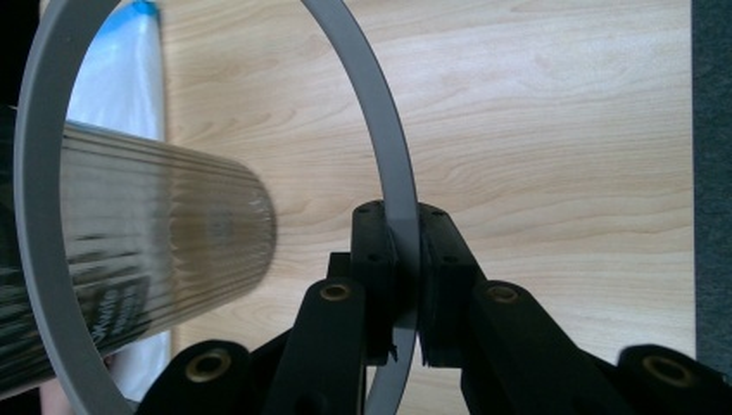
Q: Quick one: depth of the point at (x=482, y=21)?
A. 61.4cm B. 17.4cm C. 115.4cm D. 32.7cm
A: D.
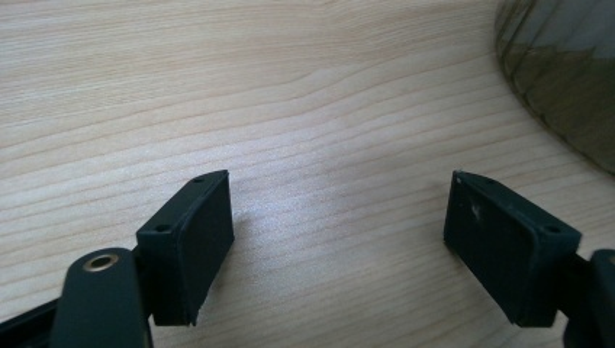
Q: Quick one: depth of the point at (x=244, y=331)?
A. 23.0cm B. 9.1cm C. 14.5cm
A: B.
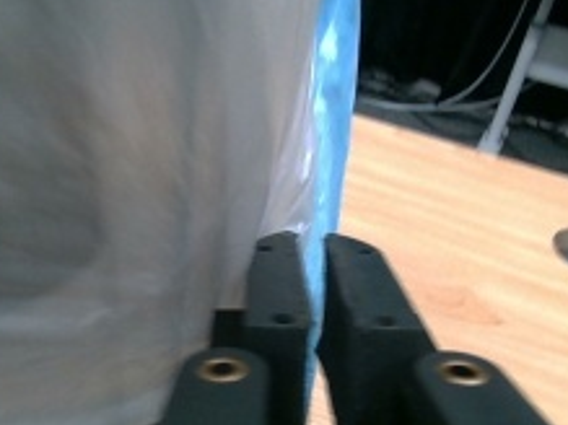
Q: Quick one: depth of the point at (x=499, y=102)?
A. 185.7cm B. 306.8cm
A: A.
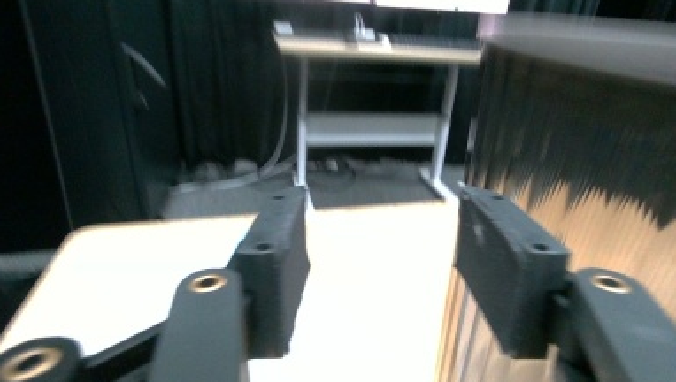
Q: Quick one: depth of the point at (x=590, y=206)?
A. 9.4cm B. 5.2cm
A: A.
